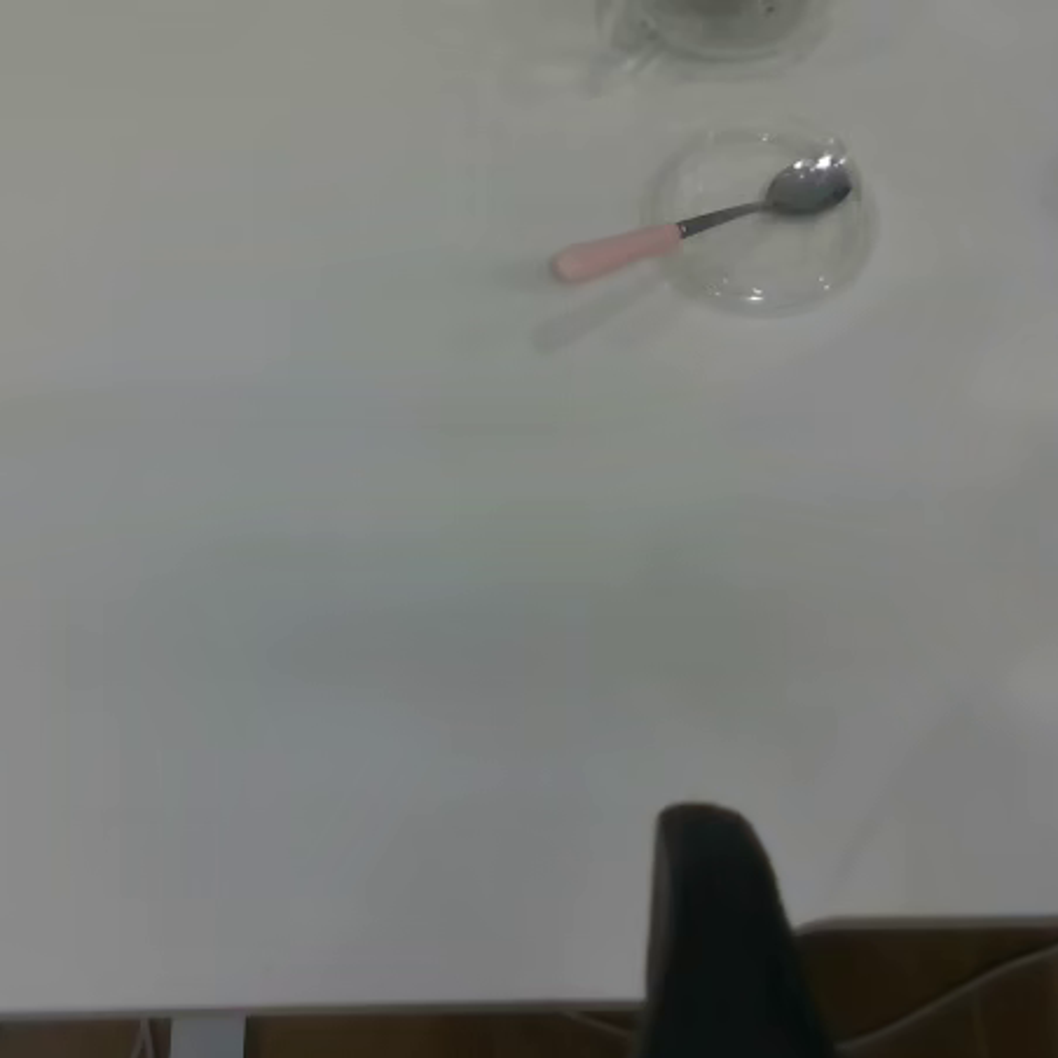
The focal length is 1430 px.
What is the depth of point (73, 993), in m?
0.450
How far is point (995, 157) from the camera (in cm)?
58.3
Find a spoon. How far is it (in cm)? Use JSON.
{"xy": [806, 188], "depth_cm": 57.5}
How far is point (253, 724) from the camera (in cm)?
48.3
